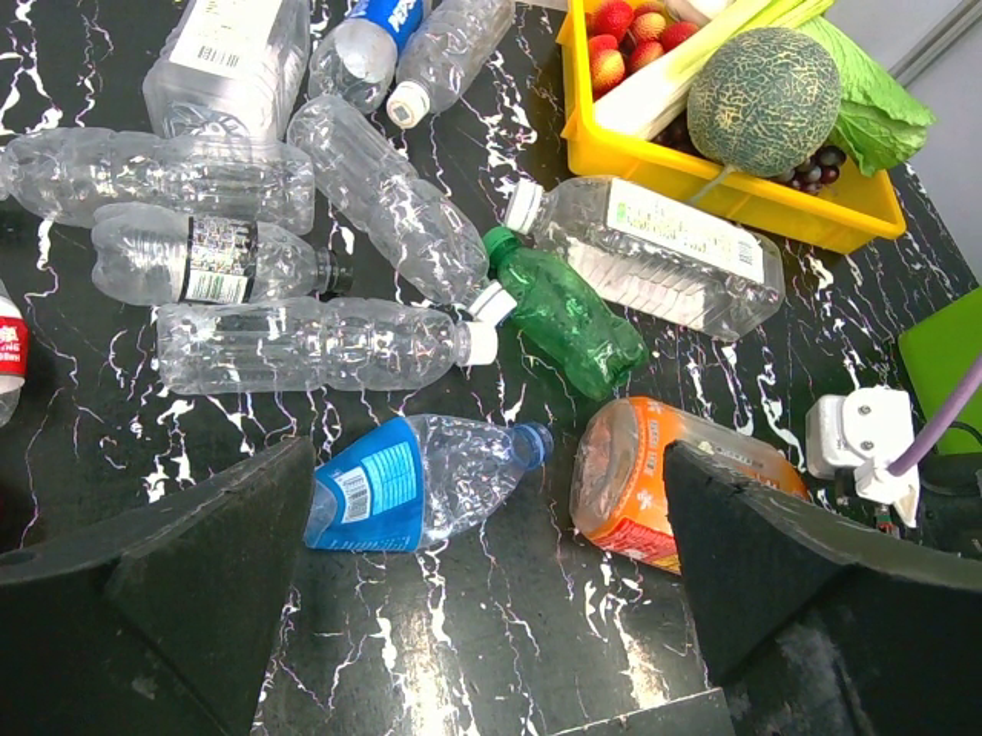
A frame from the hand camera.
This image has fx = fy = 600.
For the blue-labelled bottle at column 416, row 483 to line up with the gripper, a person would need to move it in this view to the right.
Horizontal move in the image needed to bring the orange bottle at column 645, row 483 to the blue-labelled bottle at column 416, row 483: left.
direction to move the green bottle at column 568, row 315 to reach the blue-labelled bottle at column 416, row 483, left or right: left
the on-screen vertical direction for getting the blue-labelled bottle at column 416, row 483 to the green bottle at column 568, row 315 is up
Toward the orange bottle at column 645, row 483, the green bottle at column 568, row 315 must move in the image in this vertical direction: down.
